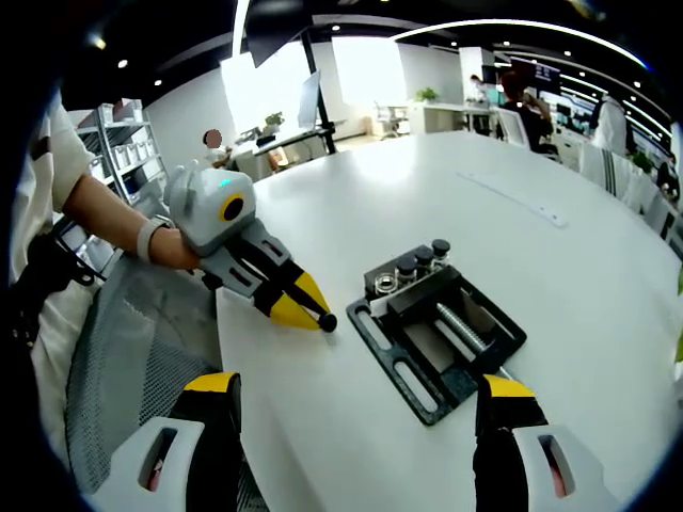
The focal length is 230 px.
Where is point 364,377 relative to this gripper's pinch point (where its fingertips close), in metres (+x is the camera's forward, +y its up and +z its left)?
(0.069, -0.036, -0.007)

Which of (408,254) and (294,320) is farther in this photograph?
(408,254)

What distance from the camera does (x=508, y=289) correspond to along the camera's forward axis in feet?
0.76

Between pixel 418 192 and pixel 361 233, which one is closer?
pixel 361 233

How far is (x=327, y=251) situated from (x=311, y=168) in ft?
1.52

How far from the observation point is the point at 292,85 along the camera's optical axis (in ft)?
9.56

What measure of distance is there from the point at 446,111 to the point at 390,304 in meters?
4.00

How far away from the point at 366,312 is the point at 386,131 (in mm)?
4485

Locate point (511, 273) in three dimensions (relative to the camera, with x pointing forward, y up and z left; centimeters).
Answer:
(24.8, -0.3, -21.1)

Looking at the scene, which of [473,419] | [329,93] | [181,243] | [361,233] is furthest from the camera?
[329,93]

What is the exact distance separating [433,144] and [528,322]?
764 mm

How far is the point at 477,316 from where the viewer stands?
0.621ft

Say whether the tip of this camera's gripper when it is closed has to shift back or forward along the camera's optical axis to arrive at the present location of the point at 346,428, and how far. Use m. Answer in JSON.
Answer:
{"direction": "forward", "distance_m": 0.035}

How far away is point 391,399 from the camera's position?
0.17 meters

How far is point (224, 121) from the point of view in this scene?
2809mm

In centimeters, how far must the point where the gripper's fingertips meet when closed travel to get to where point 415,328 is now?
8.7

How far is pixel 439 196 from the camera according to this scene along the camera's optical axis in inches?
16.22

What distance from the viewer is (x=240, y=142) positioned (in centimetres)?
283.1

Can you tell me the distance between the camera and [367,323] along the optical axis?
0.24 m

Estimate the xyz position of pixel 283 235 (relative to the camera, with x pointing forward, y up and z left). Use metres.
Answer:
(0.393, 0.066, 0.124)

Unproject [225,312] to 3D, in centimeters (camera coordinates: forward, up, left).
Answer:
(27.8, -5.6, 17.6)

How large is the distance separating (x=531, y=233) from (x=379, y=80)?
4.82 m

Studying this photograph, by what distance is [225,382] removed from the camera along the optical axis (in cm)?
10.9

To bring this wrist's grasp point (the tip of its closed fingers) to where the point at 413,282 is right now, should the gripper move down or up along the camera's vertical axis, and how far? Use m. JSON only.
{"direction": "up", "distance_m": 0.052}

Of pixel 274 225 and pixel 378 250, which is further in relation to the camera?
pixel 274 225

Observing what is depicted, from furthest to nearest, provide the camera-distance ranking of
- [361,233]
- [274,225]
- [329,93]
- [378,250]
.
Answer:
[329,93] > [274,225] > [361,233] > [378,250]

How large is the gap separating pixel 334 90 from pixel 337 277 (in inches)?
180.77
